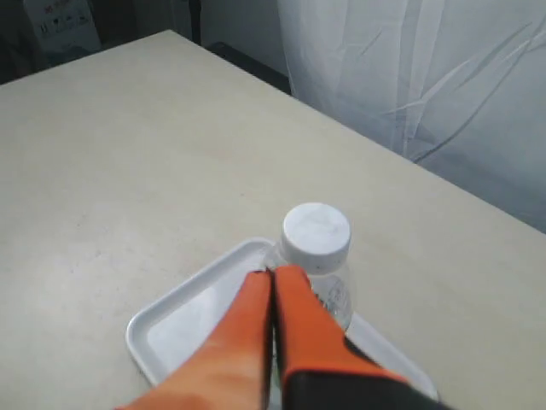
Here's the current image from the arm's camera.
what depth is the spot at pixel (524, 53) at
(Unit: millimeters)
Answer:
525mm
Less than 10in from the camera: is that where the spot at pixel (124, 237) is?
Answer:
no
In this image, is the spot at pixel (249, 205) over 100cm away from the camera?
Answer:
no
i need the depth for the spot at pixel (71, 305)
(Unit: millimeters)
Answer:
441mm
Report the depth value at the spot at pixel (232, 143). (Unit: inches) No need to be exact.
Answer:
26in
